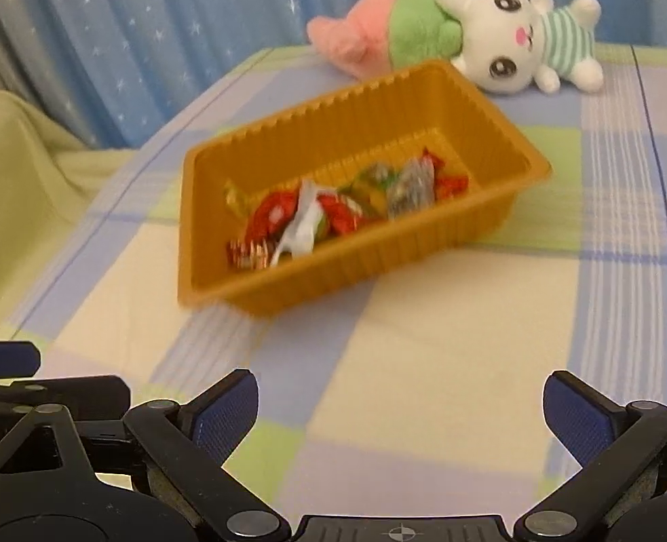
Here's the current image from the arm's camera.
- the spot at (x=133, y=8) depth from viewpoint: 0.918 m
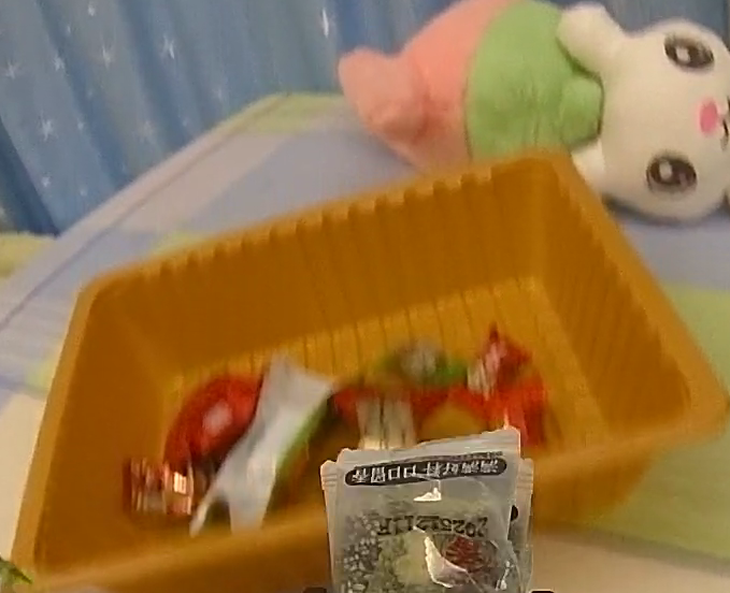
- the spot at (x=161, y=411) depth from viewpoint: 0.429 m
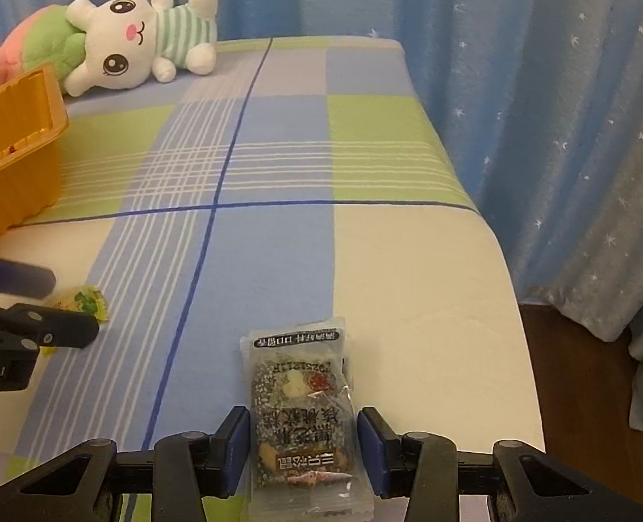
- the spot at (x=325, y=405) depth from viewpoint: 0.134 m
